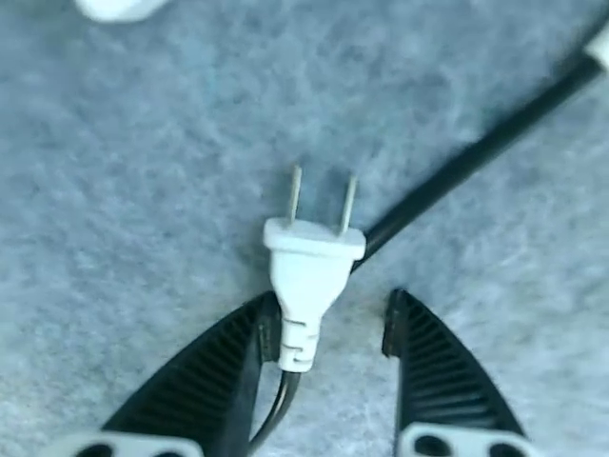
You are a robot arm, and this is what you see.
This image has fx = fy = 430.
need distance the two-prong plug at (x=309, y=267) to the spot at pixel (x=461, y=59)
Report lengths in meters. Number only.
0.057
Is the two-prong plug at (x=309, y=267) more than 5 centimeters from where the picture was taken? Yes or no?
yes
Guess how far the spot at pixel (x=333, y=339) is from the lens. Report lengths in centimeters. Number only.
12.7
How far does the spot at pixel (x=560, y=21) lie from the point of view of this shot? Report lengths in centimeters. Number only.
8.7
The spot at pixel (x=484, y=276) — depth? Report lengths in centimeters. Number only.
11.5
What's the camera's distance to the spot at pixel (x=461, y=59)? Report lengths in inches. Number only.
3.6
